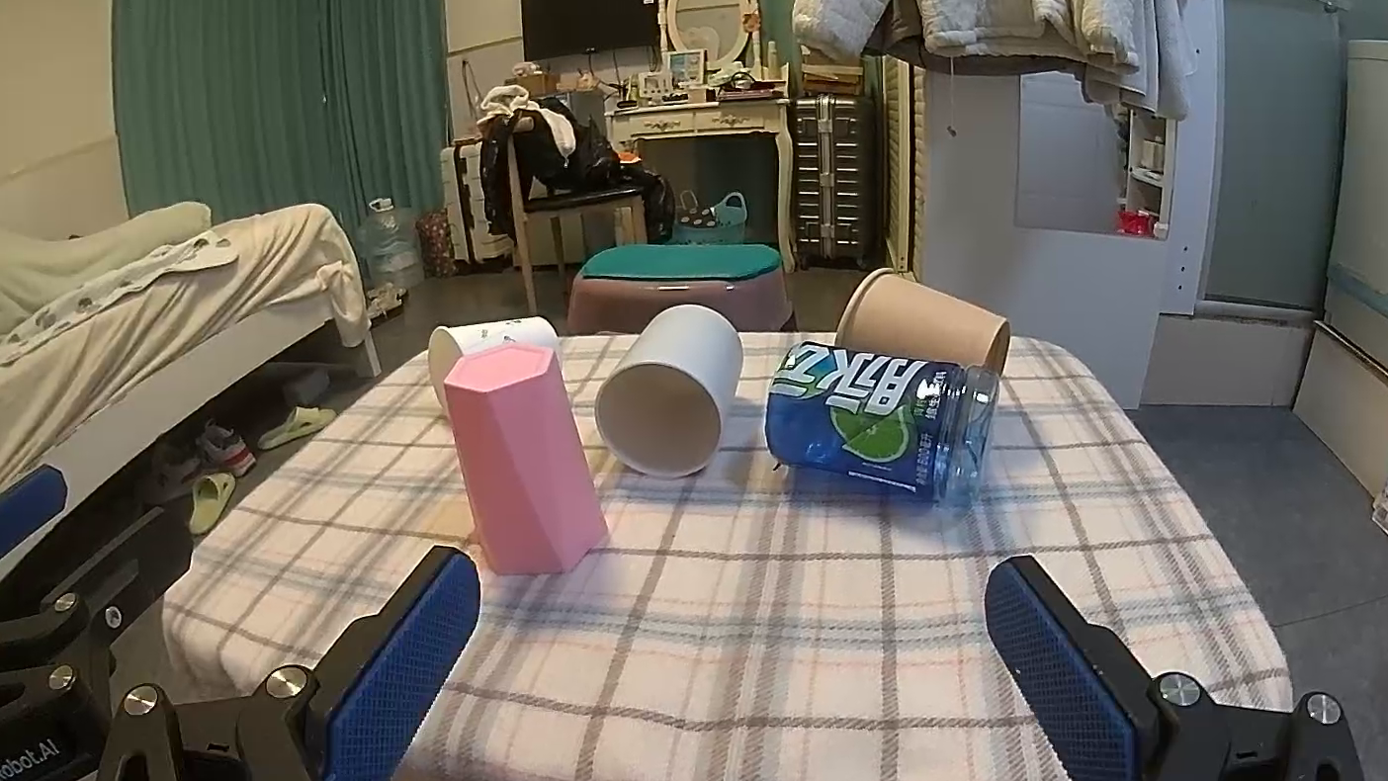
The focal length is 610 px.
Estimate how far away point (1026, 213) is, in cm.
118.5
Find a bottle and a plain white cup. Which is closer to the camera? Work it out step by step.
Bottle: pixel (892, 421), depth ≈ 27.1 cm
Plain white cup: pixel (666, 398), depth ≈ 31.4 cm
Compare the depths: 27.1 < 31.4
Closer to the camera: bottle
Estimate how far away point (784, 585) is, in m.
0.25
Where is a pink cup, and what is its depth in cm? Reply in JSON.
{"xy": [518, 444], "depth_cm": 24.1}
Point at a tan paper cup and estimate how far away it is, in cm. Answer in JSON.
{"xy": [892, 314], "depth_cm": 34.1}
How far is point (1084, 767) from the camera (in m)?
0.06
